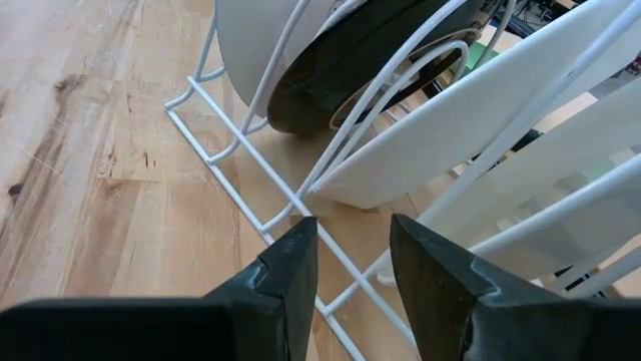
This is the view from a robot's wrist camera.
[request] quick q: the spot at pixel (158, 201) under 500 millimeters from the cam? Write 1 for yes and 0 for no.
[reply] 1
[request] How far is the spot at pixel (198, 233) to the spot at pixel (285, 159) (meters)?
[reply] It's about 0.110 meters.
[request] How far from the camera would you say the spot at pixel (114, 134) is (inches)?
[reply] It's 9.7 inches away.
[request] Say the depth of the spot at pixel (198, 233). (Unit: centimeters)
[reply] Roughly 22.2 centimeters.
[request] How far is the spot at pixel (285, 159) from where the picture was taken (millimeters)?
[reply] It's about 302 millimeters away.
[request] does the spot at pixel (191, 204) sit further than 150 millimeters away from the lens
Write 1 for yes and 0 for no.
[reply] 1
